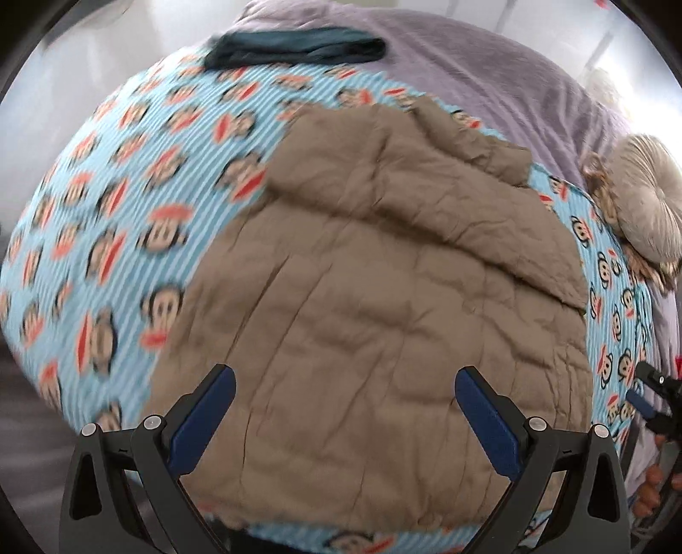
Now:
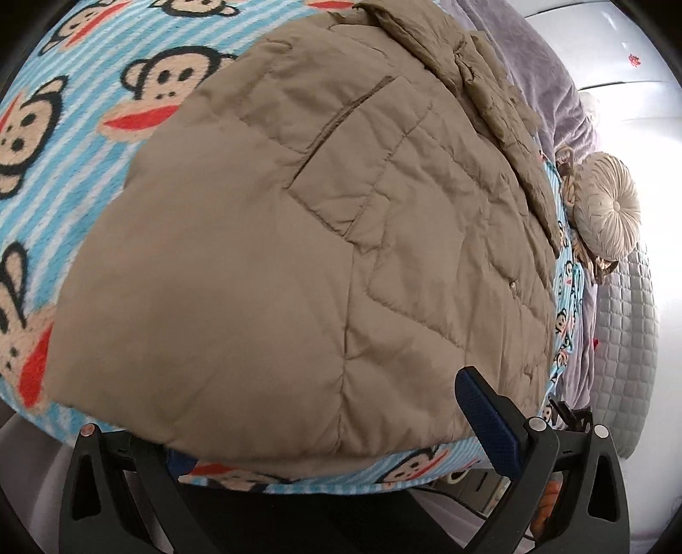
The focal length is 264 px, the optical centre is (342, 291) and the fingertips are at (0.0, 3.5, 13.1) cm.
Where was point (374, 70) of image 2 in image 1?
[259, 277]
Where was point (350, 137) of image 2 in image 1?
[245, 346]
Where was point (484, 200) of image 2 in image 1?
[390, 338]
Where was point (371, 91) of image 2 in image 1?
[260, 297]
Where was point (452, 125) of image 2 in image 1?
[342, 284]
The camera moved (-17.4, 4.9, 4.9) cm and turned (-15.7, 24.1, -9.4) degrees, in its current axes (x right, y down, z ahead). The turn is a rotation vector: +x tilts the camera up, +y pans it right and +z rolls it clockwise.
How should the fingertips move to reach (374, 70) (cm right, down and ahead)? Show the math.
Same point in image 1: (259, 277)
Lens distortion: large, but it has little effect on this depth
Without the rotation = (259, 277) rotated by (15.7, -24.1, 9.4) degrees = (107, 155)
Shift in x = 107 − 374 = -267 px
Pixels from centre = 107 − 342 = -235 px
Depth = (focal length × move right − pixels from centre × move ahead) ÷ shift = (264 × (-17.4) − (-235) × 4.9) ÷ (-267) = (-4593.6 − (-1151.5)) ÷ (-267) = -3442.1 ÷ (-267) = 12.9 cm
Right of the camera ≈ 2.1 cm
Down from the camera ≈ -14.7 cm
From the fingertips = (right, down, depth) − fingertips = (2.1, -14.7, 12.9) − (0.0, 3.5, 13.1) = (2.1, -18.2, -0.2) cm
Is that point where the fingertips would close? no
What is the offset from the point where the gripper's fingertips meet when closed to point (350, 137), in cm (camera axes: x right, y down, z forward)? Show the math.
Same point in image 1: (245, 346)
Lens distortion: large, but it has little effect on this depth
Without the rotation = (245, 346) rotated by (15.7, -24.1, 9.4) degrees = (83, 245)
Shift in x = 83 − 350 = -267 px
Pixels from centre = 83 − 342 = -259 px
Depth = (focal length × move right − pixels from centre × move ahead) ÷ shift = (264 × (-17.4) − (-259) × 4.9) ÷ (-267) = (-4593.6 − (-1269.1)) ÷ (-267) = -3324.5 ÷ (-267) = 12.5 cm
Right of the camera ≈ 0.4 cm
Down from the camera ≈ -8.3 cm
From the fingertips = (right, down, depth) − fingertips = (0.4, -8.3, 12.5) − (0.0, 3.5, 13.1) = (0.4, -11.8, -0.6) cm
Is that point where the fingertips would close? no
